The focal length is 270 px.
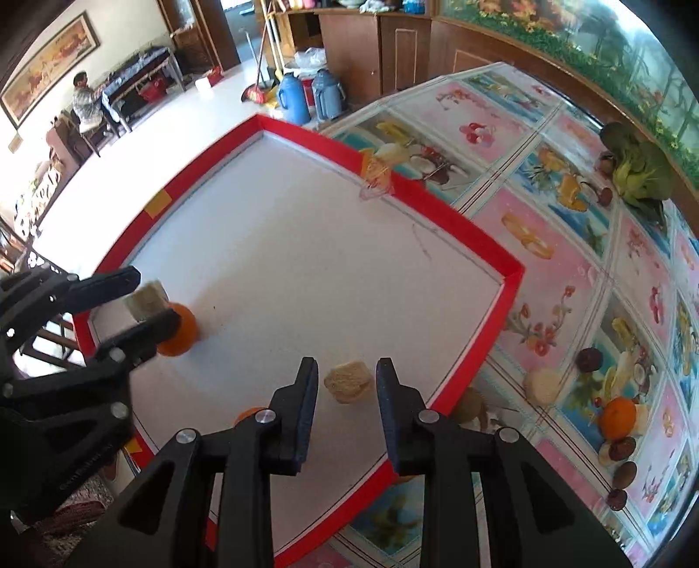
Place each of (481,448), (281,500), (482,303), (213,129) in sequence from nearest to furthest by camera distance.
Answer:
(481,448) < (281,500) < (482,303) < (213,129)

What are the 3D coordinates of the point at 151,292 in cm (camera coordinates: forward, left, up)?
(12.0, 10.7, 0.2)

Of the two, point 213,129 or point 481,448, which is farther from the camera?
point 213,129

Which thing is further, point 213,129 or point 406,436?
point 213,129

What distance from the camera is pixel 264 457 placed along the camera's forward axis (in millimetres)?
64

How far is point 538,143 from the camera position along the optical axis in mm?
227

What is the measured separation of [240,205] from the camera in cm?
19.5

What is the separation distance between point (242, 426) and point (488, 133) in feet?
1.100

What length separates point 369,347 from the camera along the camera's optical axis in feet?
0.514

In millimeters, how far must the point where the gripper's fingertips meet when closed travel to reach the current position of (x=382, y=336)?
38

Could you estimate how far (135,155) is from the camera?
1.630 meters

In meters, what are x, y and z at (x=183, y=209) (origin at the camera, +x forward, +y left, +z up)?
(0.200, 0.145, 0.077)

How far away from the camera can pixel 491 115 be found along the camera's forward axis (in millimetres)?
244

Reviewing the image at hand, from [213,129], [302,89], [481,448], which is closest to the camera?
[481,448]

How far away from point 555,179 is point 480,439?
0.283 metres

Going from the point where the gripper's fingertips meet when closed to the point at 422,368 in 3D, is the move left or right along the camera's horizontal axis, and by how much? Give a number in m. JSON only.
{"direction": "right", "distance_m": 0.044}

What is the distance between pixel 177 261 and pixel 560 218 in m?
0.339

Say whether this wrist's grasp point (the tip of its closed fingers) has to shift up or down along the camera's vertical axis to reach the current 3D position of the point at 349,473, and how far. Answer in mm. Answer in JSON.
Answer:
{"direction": "down", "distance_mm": 66}

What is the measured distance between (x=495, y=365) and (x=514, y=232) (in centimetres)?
11.0

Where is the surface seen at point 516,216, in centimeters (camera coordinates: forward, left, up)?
(19.0, -14.5, 6.8)

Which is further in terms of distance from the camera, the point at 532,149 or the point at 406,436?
the point at 532,149

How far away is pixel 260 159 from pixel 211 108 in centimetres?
239.9

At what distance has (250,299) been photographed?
169 mm

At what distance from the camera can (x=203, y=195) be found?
20.2 cm

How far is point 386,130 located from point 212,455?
278 mm

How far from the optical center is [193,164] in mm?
190

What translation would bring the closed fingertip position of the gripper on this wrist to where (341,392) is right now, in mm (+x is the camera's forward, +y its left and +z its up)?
(9, 4, -15)
